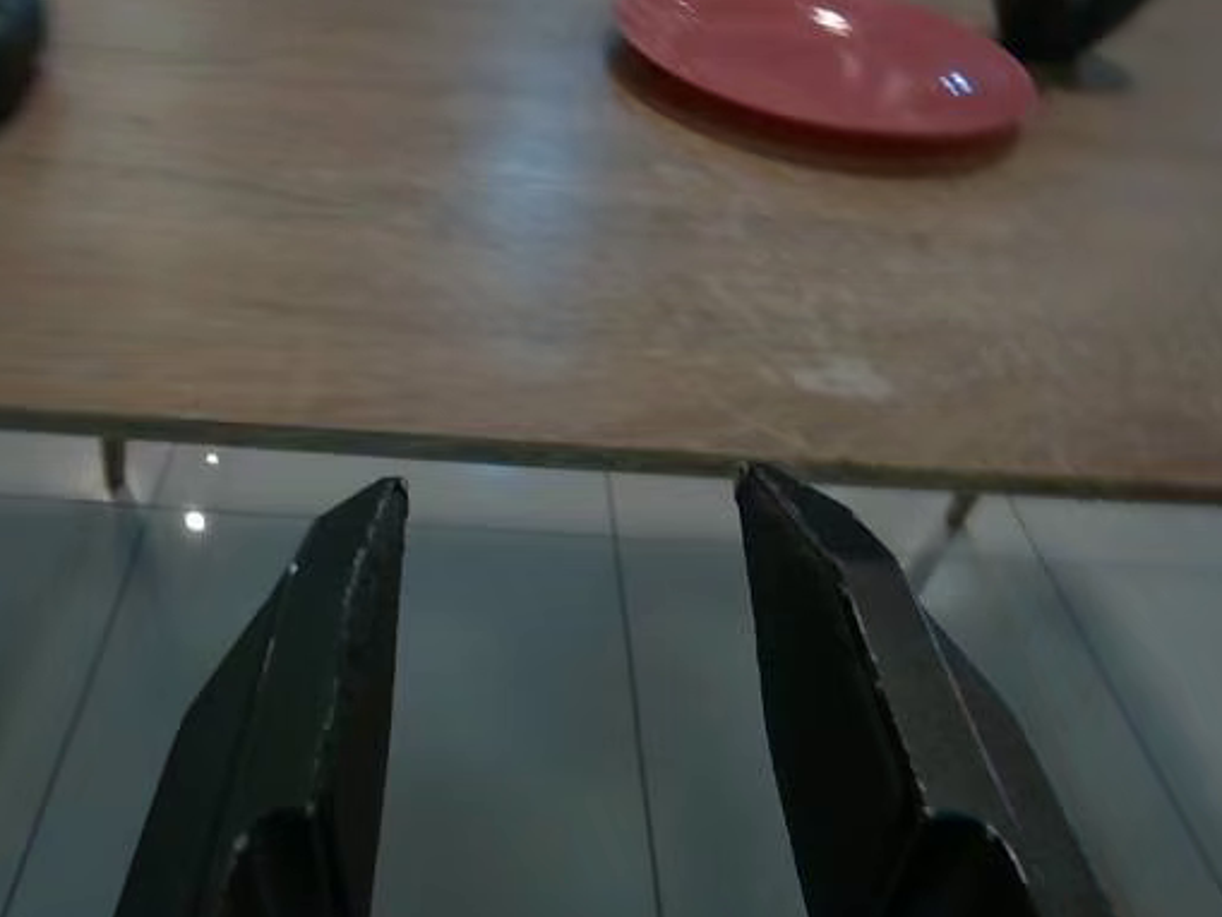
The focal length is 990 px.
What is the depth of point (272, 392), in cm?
27.3
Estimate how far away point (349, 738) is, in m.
0.08
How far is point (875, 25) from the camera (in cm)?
55.6
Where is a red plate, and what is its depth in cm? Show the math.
Pixel: (815, 54)
Endpoints: (619, 22), (1034, 89)
Span in the image = sqrt((1034 - 619)**2 + (89 - 22)**2) = 420 px
Actual span ~ 20.6 cm
Distance from the camera = focal length * actual span / span in the image = 990 * 20.6 / 420 = 48.6 cm
